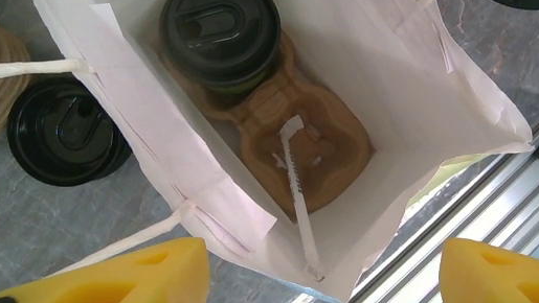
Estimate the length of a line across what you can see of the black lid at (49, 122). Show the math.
Actual size: about 8.9 cm
Edges: (25, 91), (94, 179)
Apparent size = sqrt((94 - 25)^2 + (179 - 91)^2) = 112 px
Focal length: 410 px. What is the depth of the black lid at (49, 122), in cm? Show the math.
Depth = focal length * actual size / apparent size = 410 * 8.9 / 112 = 32.6 cm
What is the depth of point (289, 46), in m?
0.386
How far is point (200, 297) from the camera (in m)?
0.089
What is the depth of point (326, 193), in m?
0.382
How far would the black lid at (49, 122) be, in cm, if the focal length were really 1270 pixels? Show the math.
Depth = focal length * actual size / apparent size = 1270 * 8.9 / 112 = 100.9 cm
